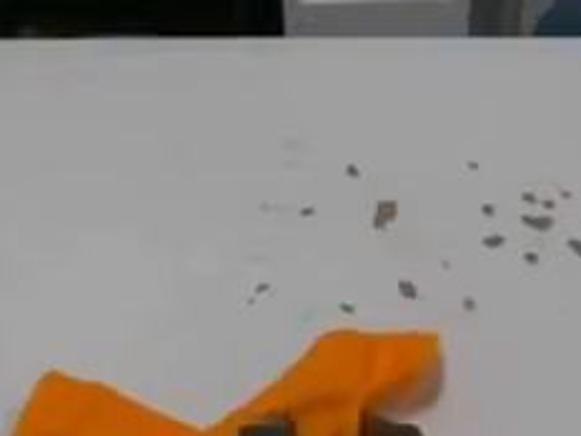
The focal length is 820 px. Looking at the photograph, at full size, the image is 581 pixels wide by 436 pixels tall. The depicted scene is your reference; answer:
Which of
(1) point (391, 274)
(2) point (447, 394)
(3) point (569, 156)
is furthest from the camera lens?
(3) point (569, 156)

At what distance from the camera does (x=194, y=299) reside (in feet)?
0.911

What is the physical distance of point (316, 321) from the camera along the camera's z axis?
0.265 m

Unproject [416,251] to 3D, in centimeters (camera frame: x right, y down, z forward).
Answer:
(4.4, 1.2, 28.9)

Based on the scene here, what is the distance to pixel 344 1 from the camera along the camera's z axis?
131.5 centimetres

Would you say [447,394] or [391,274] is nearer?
[447,394]

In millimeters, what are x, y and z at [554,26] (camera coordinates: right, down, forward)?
(490, -354, 1530)

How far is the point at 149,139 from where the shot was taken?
0.362 m

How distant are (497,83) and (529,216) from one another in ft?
0.324

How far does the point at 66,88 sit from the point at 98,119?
0.133 feet

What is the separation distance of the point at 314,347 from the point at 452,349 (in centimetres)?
4.3

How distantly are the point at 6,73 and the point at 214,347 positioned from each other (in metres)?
0.237

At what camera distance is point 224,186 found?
329 millimetres

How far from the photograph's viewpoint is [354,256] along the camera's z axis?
0.947 feet

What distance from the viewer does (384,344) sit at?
0.788ft

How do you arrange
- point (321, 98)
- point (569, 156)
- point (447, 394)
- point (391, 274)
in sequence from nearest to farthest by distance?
1. point (447, 394)
2. point (391, 274)
3. point (569, 156)
4. point (321, 98)

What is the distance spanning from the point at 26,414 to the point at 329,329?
0.312 ft

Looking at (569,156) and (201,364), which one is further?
(569,156)

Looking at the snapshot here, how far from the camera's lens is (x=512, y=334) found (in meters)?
0.253

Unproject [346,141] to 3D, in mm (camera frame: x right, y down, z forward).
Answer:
(24, -32, 349)

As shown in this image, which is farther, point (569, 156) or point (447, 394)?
point (569, 156)

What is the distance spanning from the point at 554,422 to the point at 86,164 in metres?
0.218

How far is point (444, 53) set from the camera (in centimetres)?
40.6
